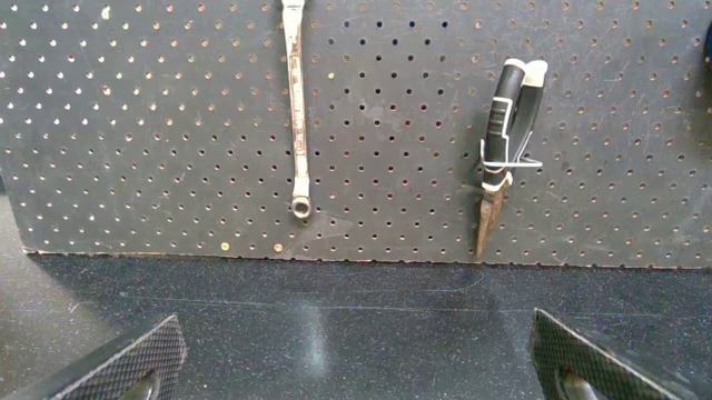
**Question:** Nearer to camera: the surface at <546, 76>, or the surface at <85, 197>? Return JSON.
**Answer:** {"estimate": "surface at <546, 76>"}

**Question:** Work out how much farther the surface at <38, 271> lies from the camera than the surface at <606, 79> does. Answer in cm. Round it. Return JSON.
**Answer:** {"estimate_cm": 5}

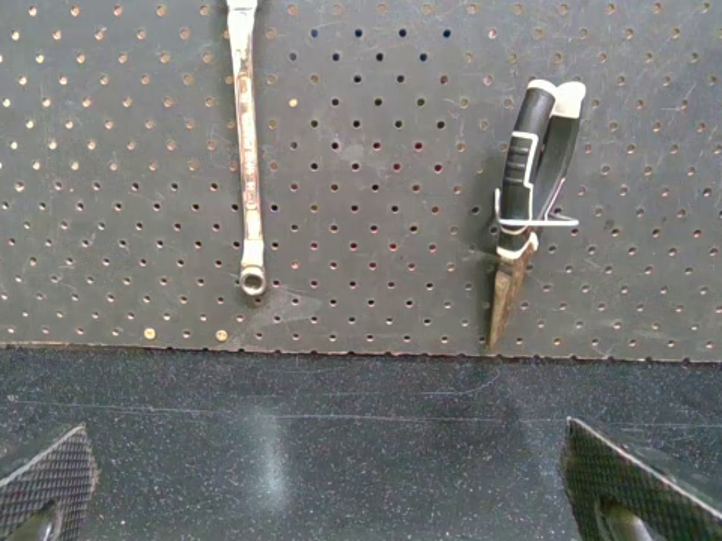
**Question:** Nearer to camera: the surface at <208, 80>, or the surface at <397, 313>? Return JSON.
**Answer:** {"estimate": "surface at <208, 80>"}

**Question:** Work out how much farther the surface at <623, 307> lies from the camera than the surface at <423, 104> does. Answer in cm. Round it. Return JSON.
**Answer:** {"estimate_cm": 5}

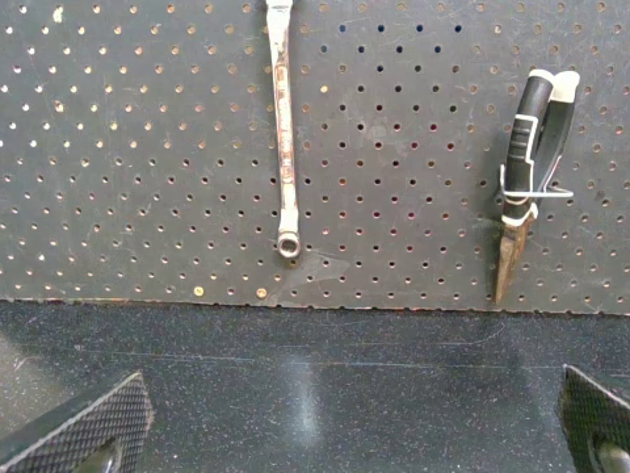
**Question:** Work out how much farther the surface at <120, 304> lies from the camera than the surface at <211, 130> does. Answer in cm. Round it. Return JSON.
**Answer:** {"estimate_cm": 5}

